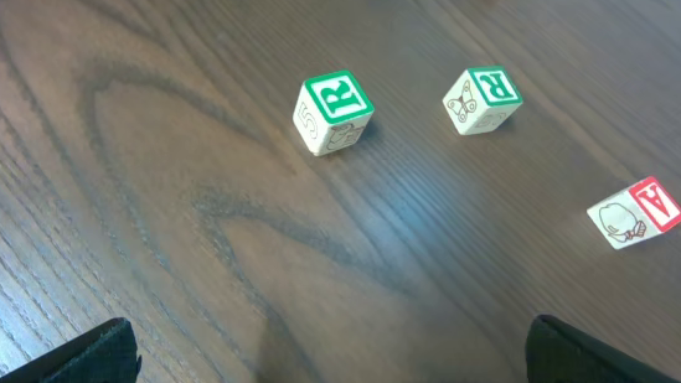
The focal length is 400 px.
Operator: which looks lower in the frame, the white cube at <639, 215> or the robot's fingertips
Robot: The robot's fingertips are lower in the frame.
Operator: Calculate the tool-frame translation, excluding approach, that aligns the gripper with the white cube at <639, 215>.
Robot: In the gripper frame, pointing the fingers straight at the white cube at <639, 215> calls for a shift of 18.1 centimeters right and 3.1 centimeters down.
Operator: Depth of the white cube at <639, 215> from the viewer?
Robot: It's about 23.0 centimeters away.
